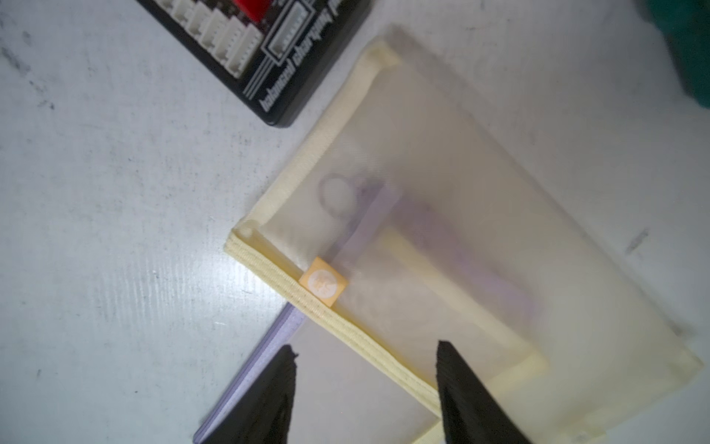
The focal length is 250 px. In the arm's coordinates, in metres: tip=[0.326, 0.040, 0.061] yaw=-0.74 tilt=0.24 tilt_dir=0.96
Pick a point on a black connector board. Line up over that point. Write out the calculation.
Black connector board: pixel (250, 46)
Going straight down, the gripper lands at: (365, 288)
Error right in the picture ≈ -0.051 m
Error up in the picture ≈ 0.113 m
Picture right, in the arm's axes = (cos(yaw), sin(yaw)) = (cos(-0.74), sin(-0.74)) = (0.738, -0.674)
Picture up, in the arm's axes = (-sin(yaw), cos(yaw)) = (0.674, 0.738)
Move = error right × picture right + error up × picture up = -0.051 × (0.738, -0.674) + 0.113 × (0.674, 0.738) = (0.039, 0.118) m
Target = tip + move = (0.326, 0.040) + (0.039, 0.118) = (0.365, 0.158) m
Length of the move = √(0.039² + 0.118²) = 0.124 m
Lined up before moving (within 0.02 m)? 0.124 ≥ 0.02, so no
